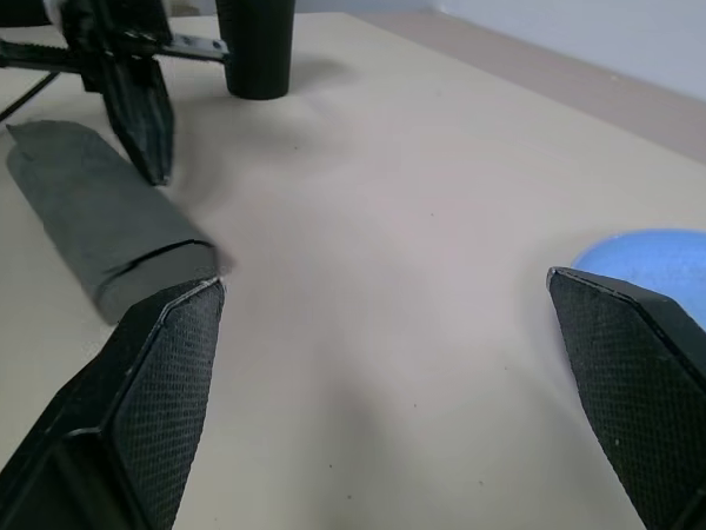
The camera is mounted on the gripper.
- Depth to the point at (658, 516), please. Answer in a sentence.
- In this image, the depth of the point at (658, 516) is roughly 6.8 centimetres.
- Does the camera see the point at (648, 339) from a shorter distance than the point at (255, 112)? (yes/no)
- Yes.
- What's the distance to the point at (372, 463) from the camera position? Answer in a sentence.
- The point at (372, 463) sits 16.6 centimetres from the camera.
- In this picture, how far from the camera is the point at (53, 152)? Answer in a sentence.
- Along the camera's viewing axis, the point at (53, 152) is 25.9 centimetres out.
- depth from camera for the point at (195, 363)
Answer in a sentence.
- From the lens, the point at (195, 363) is about 8.2 centimetres away.
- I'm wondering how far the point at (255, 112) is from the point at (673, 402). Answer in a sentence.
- The point at (255, 112) lies at a distance from the point at (673, 402) of about 39.2 centimetres.
